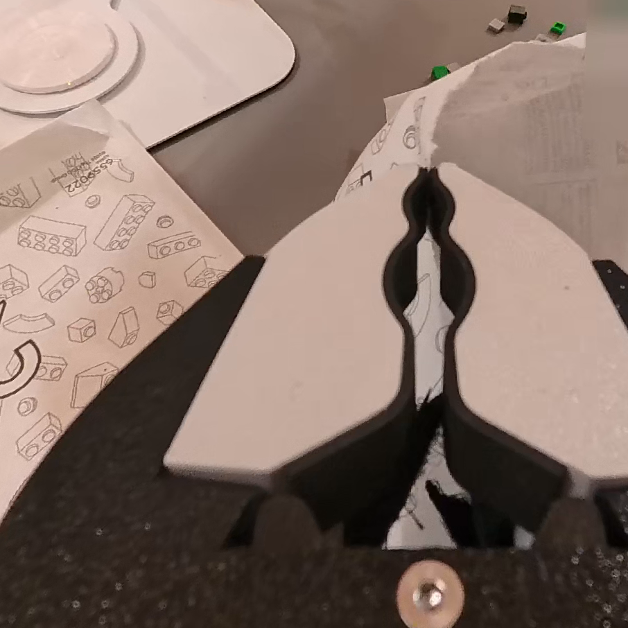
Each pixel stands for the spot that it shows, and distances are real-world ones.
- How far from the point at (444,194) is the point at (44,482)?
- 7.8 cm.
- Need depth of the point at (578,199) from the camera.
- 13.7 cm.
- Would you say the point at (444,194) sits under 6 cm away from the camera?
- No.
